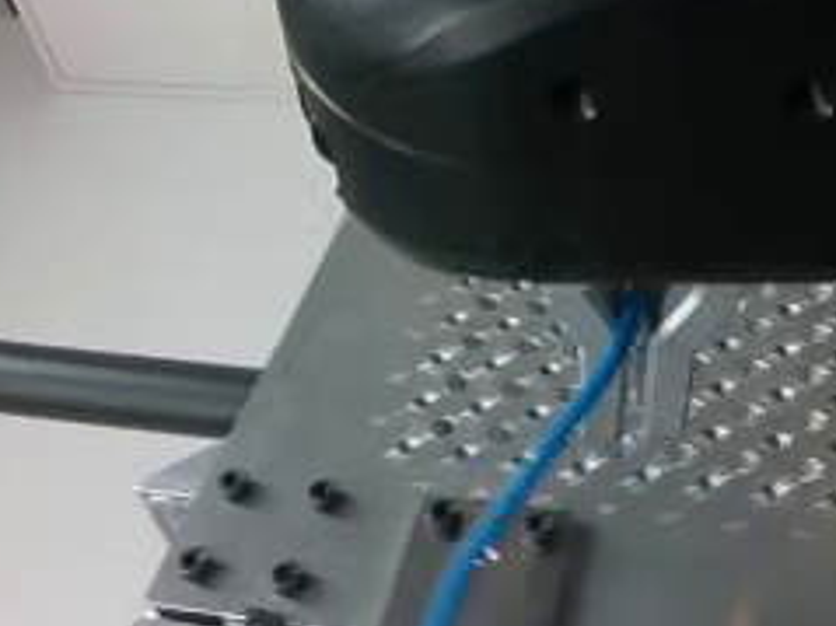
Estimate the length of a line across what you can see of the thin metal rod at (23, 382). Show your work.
Physical size ≈ 2.7 cm
Edge pixels: (20, 412), (28, 346)
Apparent size = √((28 − 20)² + (412 − 346)²) = 66 px
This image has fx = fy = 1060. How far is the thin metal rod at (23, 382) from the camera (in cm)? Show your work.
Distance from the camera = focal length × physical size ÷ apparent size = 1060 × 2.7 ÷ 66 = 43.4 cm
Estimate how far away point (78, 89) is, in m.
1.80
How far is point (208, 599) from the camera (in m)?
0.32
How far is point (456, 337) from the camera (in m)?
0.39
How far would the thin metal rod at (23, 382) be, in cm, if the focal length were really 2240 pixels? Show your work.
Distance from the camera = focal length × physical size ÷ apparent size = 2240 × 2.7 ÷ 66 = 91.6 cm
